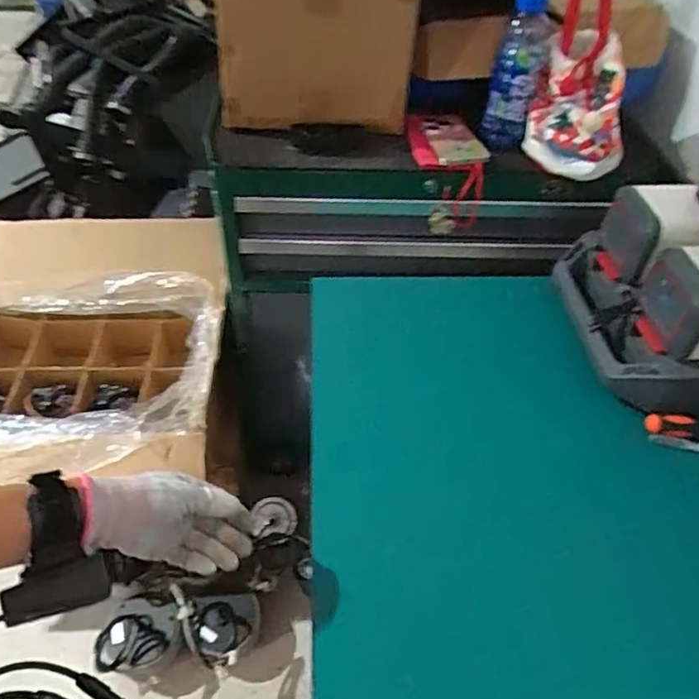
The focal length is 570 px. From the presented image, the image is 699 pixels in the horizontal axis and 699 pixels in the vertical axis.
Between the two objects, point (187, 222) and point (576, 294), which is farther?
point (187, 222)

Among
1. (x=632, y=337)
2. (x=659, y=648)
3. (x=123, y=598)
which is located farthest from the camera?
(x=123, y=598)

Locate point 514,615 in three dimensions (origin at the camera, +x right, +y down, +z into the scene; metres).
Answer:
(0.216, 0.351, 0.766)

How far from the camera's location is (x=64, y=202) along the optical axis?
1680 millimetres

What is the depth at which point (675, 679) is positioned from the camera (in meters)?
0.642

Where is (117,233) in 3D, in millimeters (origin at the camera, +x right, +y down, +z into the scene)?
(-517, -258, 1259)

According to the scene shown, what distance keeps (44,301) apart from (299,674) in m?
0.970

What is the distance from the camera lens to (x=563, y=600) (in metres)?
0.747

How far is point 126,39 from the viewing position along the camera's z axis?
1.458 meters

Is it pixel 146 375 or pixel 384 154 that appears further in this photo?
pixel 146 375

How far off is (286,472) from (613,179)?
941mm

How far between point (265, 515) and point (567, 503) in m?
0.717

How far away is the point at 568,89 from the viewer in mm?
834

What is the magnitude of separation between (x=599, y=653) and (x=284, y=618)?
27.57 inches

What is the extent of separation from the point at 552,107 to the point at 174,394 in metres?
0.820

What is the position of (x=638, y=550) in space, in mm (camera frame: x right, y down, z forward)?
(352, 246, 714)

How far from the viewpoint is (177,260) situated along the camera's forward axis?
50.33 inches

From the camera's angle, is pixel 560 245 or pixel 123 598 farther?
pixel 123 598

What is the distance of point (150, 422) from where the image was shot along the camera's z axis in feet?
3.471

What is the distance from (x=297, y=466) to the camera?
54.71 inches

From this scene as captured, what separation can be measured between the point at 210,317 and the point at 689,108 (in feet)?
3.287

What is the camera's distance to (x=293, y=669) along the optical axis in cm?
116.7

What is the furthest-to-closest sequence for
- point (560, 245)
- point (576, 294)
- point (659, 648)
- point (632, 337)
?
point (560, 245) > point (576, 294) > point (632, 337) > point (659, 648)
